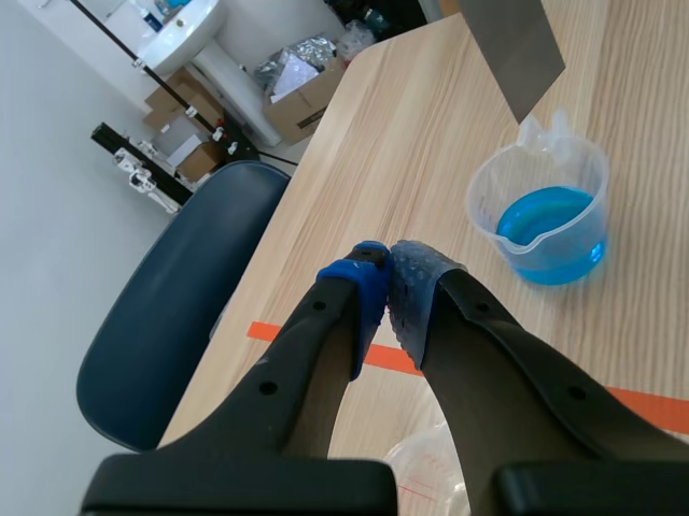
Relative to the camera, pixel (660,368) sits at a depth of 27.0 cm.
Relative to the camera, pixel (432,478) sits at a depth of 26.2 cm.
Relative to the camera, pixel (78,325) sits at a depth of 130.0 cm.
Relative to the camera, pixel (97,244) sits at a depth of 151.9 cm.
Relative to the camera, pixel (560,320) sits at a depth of 32.0 cm.
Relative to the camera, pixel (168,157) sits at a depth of 230.1 cm.
